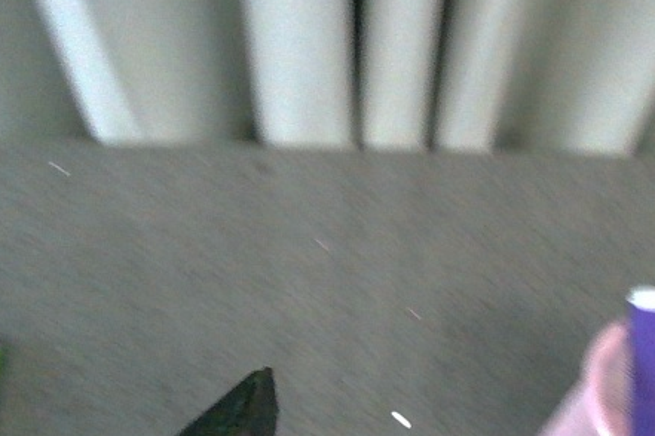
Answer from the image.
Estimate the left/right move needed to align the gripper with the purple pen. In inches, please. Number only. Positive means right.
3.5
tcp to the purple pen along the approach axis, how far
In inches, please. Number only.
5.2
